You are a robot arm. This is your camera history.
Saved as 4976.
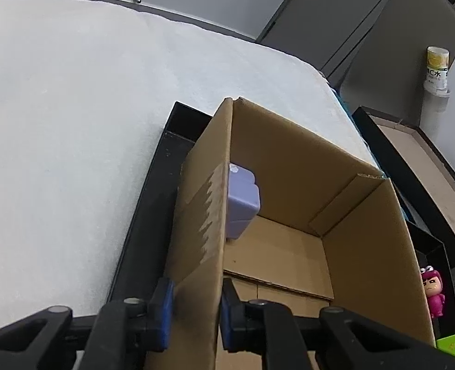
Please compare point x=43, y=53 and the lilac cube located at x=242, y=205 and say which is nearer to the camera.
lilac cube located at x=242, y=205

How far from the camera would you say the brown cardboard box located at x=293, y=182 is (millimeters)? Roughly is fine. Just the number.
262

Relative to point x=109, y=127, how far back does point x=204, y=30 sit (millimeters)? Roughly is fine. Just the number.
207

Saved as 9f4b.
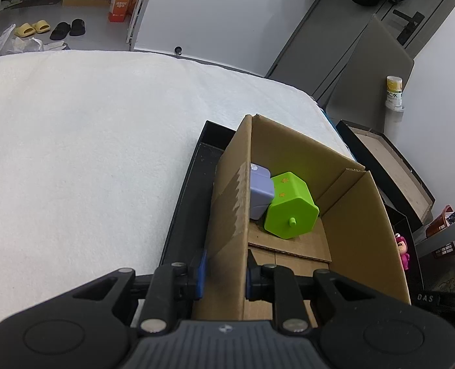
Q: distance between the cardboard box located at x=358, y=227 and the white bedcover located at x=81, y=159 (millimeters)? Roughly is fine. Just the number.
283

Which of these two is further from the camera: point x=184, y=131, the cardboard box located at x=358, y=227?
point x=184, y=131

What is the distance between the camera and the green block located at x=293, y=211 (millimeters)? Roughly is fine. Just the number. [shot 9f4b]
215

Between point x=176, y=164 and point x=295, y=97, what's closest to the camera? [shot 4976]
point x=176, y=164

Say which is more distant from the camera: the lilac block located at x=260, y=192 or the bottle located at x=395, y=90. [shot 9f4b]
bottle

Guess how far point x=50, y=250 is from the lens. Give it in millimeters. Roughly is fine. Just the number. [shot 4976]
191

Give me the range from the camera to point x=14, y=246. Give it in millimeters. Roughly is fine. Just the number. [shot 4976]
179

